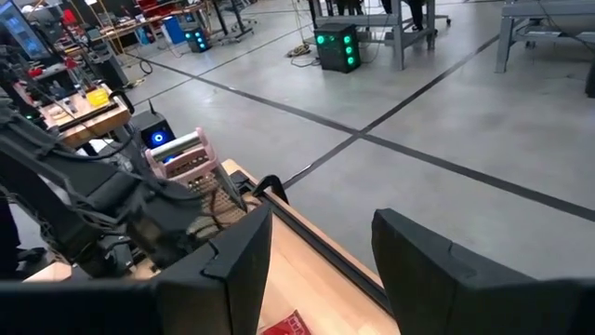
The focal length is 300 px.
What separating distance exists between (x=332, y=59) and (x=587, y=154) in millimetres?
2478

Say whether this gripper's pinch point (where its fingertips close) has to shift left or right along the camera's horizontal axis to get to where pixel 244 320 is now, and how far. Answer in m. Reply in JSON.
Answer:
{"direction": "left", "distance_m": 0.022}

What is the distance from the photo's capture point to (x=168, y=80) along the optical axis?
16.785ft

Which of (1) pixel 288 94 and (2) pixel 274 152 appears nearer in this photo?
(2) pixel 274 152

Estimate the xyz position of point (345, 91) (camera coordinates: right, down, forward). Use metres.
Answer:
(0.507, -0.751, 3.086)

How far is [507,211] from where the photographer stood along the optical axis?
153.1 cm

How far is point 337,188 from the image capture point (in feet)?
6.524

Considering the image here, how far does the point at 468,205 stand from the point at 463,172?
0.902ft

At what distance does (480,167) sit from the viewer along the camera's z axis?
1823 mm

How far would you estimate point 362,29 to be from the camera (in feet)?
11.475

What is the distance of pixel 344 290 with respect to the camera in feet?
1.623

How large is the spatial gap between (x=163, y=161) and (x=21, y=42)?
9.331 ft

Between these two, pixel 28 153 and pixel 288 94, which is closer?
pixel 28 153

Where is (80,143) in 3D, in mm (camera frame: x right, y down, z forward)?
(-1120, -112, 1560)

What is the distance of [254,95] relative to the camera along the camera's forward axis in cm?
360.7

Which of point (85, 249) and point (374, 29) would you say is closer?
point (85, 249)

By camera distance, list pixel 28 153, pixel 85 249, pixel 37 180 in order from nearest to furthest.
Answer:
pixel 28 153, pixel 37 180, pixel 85 249

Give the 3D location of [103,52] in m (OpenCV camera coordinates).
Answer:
(-3.437, -2.016, 5.367)

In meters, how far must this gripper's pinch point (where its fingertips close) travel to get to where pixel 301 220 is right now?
0.530

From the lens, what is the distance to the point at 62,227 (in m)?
0.548

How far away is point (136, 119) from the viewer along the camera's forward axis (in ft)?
8.255

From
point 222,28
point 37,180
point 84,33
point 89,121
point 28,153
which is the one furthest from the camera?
point 222,28

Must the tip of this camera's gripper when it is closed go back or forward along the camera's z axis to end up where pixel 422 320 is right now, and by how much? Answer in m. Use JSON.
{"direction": "back", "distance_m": 0.037}

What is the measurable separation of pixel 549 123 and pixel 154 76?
5.670m

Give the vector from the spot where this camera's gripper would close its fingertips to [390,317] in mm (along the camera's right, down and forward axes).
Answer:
(128, 205, 333)

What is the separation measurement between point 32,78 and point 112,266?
233.2 centimetres

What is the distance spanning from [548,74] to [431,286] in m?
3.161
